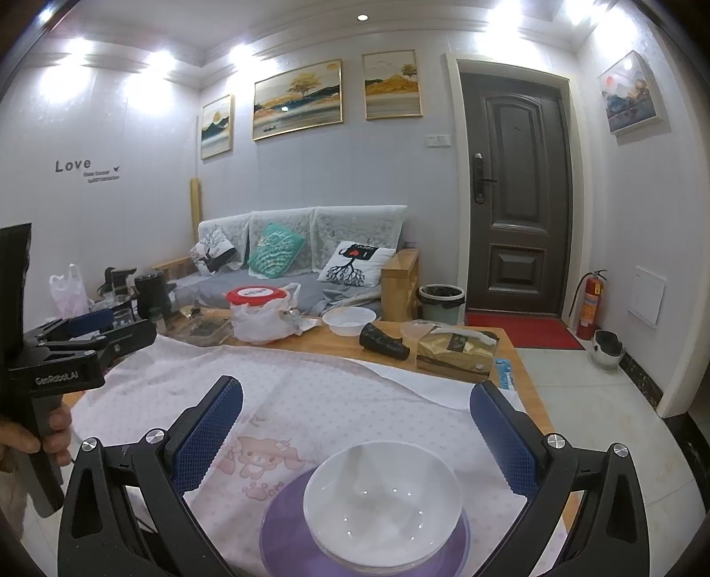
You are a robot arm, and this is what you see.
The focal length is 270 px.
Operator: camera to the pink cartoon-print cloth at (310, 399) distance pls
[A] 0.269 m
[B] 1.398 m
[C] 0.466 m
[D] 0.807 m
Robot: C
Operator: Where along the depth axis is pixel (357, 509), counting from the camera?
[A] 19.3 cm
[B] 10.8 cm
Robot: A
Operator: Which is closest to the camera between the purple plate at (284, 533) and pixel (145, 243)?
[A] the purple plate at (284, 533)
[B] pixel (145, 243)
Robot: A
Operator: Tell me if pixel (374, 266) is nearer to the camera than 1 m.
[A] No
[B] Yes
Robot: A
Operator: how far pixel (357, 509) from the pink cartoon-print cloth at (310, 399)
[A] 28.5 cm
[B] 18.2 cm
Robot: A
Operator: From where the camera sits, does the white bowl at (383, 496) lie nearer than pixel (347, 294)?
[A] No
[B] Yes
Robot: B
